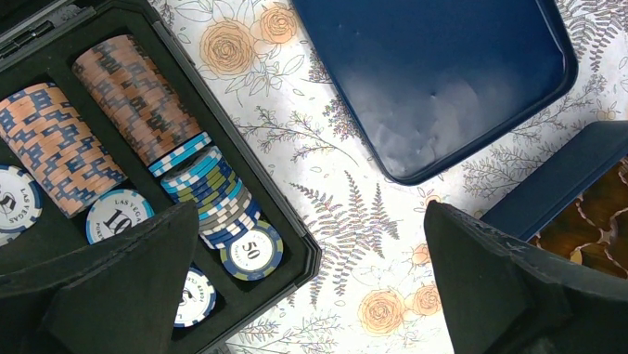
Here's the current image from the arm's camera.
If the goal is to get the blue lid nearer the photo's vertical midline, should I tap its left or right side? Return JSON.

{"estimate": "right"}

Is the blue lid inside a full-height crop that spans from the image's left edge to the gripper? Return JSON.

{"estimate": "no"}

